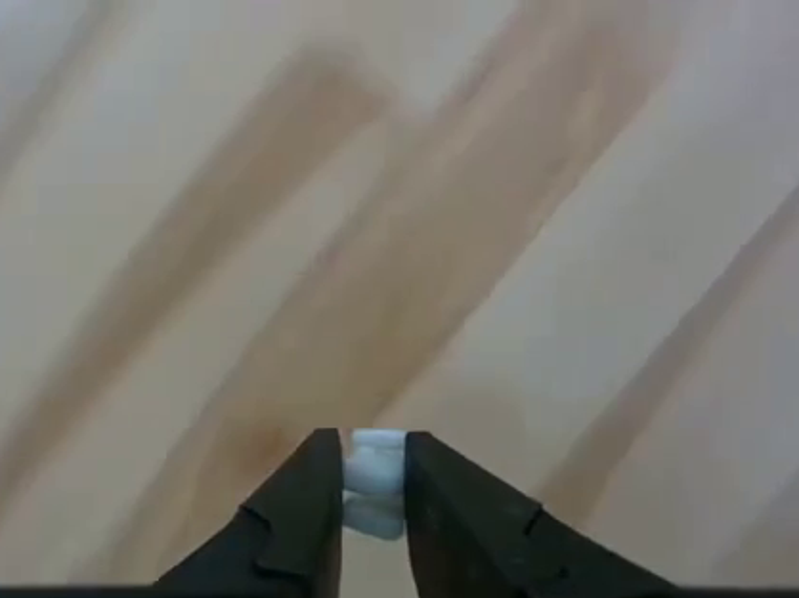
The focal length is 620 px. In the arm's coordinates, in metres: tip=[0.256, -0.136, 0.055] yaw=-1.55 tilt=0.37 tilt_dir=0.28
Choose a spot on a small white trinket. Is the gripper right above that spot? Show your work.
Small white trinket: pixel (373, 469)
Spot straight below the gripper: (374, 457)
Gap right in the picture ~ 0.000 m
Gap up in the picture ~ -0.002 m
Picture right, in the arm's axes = (cos(yaw), sin(yaw)) = (cos(-1.55), sin(-1.55)) = (0.021, -1.000)
Picture up, in the arm's axes = (-sin(yaw), cos(yaw)) = (1.000, 0.021)
Move = gap right * picture right + gap up * picture up = 0.000 * (0.021, -1.000) + (-0.002) * (1.000, 0.021) = (-0.002, 0.000) m
Goal = tip + move = (0.256, -0.136) + (-0.002, 0.000) = (0.254, -0.136) m
Distance to move = sqrt((-0.002)**2 + 0.000**2) = 0.002 m
Lined up (within 0.02 m)? 0.002 < 0.02, so yes
